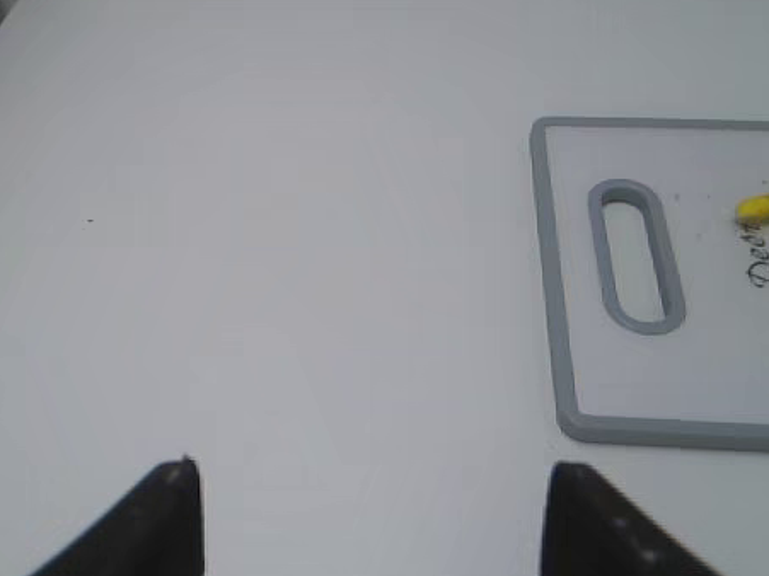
how much left or right till im lined up with the board seen at 759,353
a) 18.7 cm to the right b) 18.7 cm to the left

a

What's the approach-axis offset to the board seen at 759,353 from the fingertips?
a) 26.7 cm b) 55.0 cm c) 13.0 cm

a

